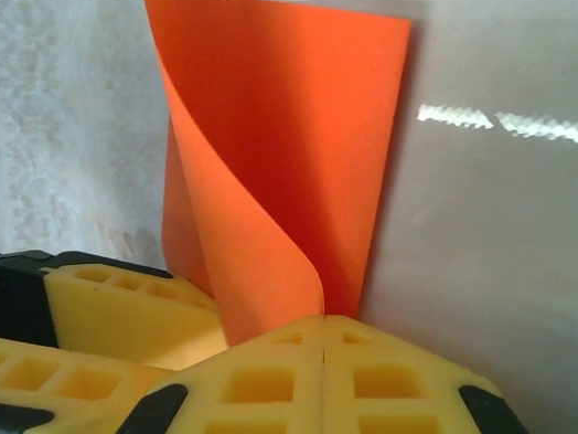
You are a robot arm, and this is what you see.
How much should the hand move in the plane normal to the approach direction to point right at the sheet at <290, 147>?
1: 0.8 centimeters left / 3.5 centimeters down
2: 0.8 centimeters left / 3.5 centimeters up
2
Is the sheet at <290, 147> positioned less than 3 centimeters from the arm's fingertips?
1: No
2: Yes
1
